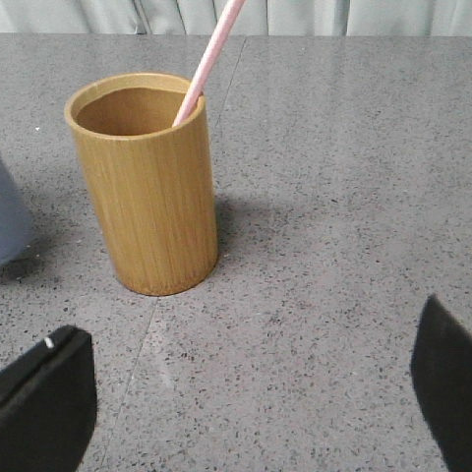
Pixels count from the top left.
The true width of the bamboo cylinder is 7.7cm.
